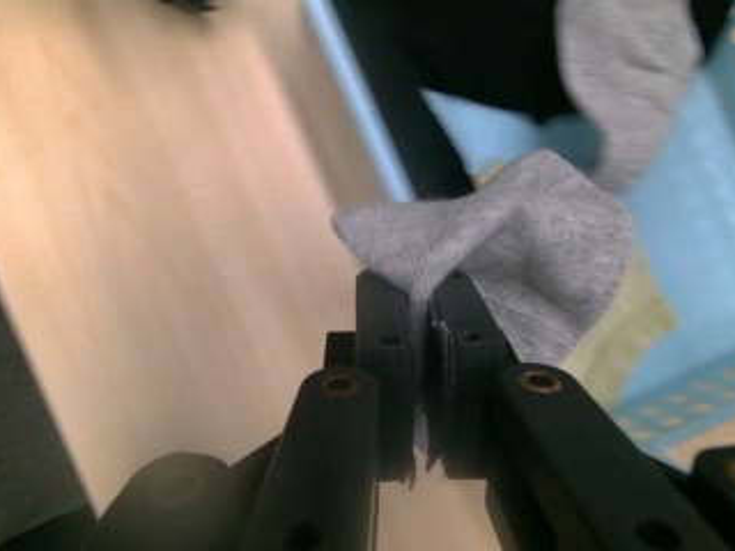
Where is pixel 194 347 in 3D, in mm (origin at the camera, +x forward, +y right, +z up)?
(259, -90, -38)

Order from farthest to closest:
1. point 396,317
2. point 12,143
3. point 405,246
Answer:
point 12,143, point 405,246, point 396,317

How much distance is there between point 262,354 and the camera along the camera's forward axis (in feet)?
0.85

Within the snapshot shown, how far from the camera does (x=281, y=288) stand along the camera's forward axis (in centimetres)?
26.0

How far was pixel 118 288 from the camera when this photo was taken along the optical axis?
0.844 ft

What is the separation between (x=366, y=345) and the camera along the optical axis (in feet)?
0.26

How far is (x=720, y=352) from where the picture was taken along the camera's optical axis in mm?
269

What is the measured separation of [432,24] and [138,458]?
0.27 metres

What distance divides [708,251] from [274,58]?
254 millimetres

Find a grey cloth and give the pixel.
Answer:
(499, 246)

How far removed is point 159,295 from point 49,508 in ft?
0.68

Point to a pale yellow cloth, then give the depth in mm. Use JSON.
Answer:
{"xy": [614, 334], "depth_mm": 261}

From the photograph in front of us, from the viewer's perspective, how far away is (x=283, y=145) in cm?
26.0

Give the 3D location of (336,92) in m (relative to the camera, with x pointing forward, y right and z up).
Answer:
(0.261, -0.016, 0.095)

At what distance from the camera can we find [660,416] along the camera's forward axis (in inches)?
9.49

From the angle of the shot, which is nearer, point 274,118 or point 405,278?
point 405,278

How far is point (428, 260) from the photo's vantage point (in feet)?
0.35

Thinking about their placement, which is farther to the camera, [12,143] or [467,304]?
[12,143]

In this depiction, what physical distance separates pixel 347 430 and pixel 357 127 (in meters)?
0.22
